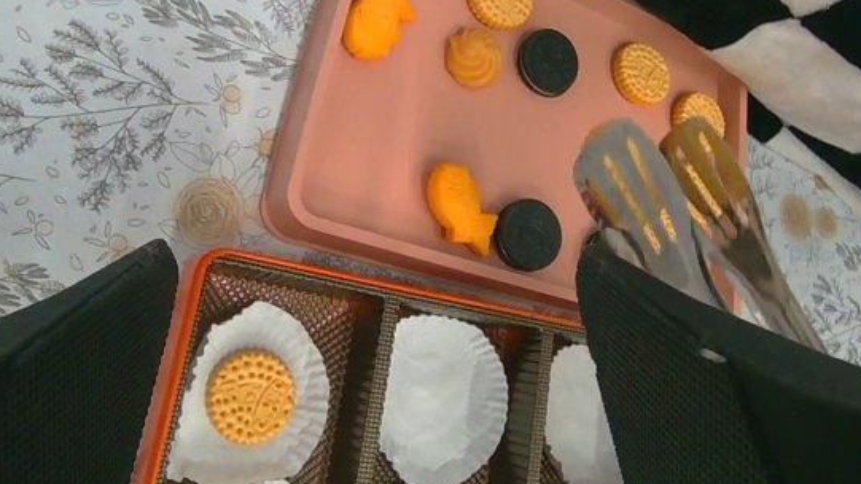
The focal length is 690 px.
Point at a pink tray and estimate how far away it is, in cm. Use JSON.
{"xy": [382, 118], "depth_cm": 42.4}
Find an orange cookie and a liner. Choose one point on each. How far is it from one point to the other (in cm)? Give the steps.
Orange cookie: pixel (640, 70), depth ≈ 50.3 cm
Liner: pixel (218, 464), depth ≈ 35.4 cm
Offset in the image plane ≈ 35.5 cm
Depth offset = 50.3 - 35.4 = 14.9 cm
Total distance = sqrt(offset in the image plane^2 + depth offset^2) = sqrt(35.5^2 + 14.9^2) = 38.5 cm
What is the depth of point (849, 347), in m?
0.590
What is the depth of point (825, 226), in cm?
60.3
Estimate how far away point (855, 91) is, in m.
0.462
